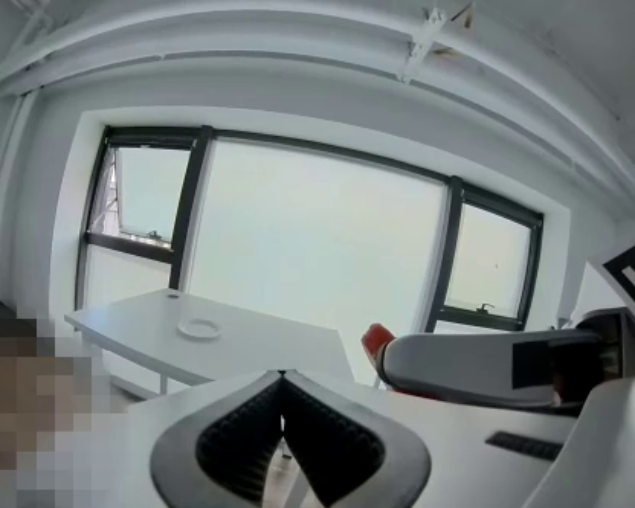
[INFO] the small plate at column 197, row 330 camera range (m): 0.7
[INFO] the point at column 295, row 365 camera range (m): 0.6
[INFO] the point at column 168, row 225 camera range (m): 1.5
